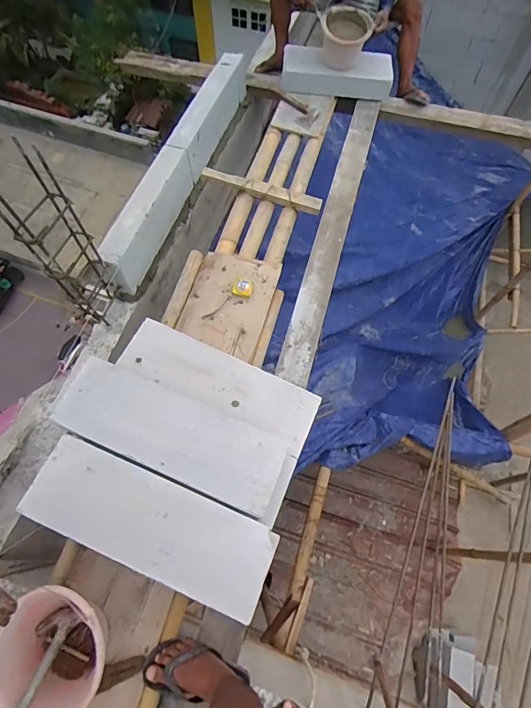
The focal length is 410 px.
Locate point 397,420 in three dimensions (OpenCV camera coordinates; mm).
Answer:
(795, 393, 2512)

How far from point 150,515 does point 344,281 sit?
2.273 metres

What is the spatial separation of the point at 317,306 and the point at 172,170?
754 mm

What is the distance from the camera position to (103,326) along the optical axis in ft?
4.641

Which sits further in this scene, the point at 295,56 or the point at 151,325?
the point at 295,56

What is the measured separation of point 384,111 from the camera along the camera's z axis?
76.78 inches

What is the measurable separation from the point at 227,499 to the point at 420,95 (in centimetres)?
186.2

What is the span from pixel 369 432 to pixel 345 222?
1364 mm

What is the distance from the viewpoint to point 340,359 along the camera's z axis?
2.543m

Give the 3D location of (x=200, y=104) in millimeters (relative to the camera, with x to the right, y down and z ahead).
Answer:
(-263, -1012, 1595)

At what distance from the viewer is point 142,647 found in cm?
101.1

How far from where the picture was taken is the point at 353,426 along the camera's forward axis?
2.454 meters

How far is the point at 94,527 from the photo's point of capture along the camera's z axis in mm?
944

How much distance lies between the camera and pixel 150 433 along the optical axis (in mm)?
1030

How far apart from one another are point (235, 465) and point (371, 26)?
177.5 centimetres

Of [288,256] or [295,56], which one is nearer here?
[295,56]

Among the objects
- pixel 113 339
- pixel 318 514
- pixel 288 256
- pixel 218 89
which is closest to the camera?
pixel 113 339

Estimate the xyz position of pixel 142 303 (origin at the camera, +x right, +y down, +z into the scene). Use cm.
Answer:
(-46.1, -19.2, 150.9)

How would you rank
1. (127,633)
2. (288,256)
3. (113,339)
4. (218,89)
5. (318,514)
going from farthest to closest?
(288,256)
(318,514)
(218,89)
(113,339)
(127,633)

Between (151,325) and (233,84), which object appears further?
(233,84)

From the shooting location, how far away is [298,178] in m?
1.649

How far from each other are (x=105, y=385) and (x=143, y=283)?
0.568 meters

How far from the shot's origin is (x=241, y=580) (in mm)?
933
